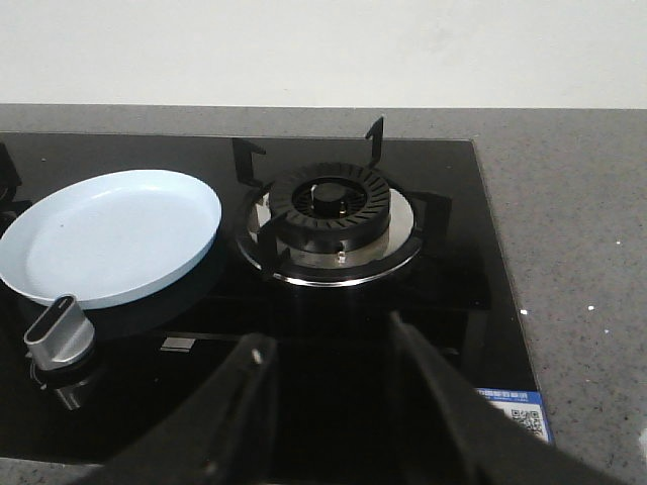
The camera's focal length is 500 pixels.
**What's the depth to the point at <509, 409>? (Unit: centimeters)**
30.4 centimetres

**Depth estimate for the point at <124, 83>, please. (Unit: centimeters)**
69.7 centimetres

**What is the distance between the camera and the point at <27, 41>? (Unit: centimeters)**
67.1 centimetres

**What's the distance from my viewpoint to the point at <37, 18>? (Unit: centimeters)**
65.0 centimetres

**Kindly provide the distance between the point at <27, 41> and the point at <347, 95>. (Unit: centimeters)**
43.3 centimetres

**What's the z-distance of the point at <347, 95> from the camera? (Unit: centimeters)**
67.8 centimetres

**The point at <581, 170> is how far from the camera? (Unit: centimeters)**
53.4 centimetres

